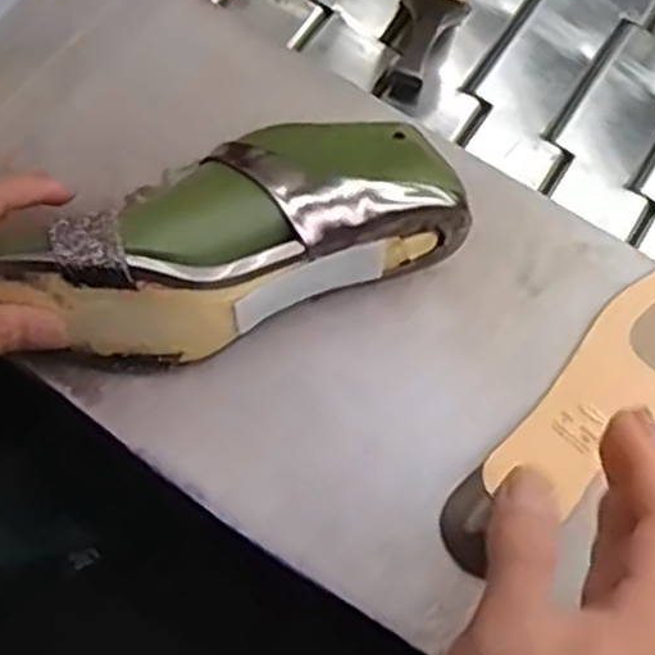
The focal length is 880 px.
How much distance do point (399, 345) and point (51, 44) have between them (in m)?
0.27

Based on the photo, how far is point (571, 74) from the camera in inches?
24.47

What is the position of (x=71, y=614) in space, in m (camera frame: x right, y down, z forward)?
(-0.160, 0.178, 0.554)

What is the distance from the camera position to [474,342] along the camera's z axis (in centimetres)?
49.0

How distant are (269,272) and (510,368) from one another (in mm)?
146

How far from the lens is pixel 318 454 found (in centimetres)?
46.8

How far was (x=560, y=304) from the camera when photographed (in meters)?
0.50

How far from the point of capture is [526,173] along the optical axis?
59.1 centimetres

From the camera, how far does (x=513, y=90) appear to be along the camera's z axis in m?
0.61

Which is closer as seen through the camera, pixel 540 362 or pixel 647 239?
pixel 540 362

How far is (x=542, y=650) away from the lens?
31.0 centimetres

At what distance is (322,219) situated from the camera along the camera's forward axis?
43.6 cm

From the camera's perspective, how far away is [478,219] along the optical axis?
512 mm

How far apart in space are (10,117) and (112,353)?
16.4 centimetres

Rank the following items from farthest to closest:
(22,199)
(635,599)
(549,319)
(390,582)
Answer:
(549,319) → (390,582) → (22,199) → (635,599)

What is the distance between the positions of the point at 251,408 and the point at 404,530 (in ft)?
0.33

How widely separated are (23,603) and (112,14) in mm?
371

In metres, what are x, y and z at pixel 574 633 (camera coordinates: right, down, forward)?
(0.084, 0.104, 0.315)

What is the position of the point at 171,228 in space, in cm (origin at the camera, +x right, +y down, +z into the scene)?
(-7.4, -4.6, 41.1)

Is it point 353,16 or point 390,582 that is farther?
point 353,16

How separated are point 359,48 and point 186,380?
0.29 meters

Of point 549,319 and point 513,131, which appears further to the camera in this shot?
point 513,131

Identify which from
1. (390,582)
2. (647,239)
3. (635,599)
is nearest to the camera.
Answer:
(635,599)
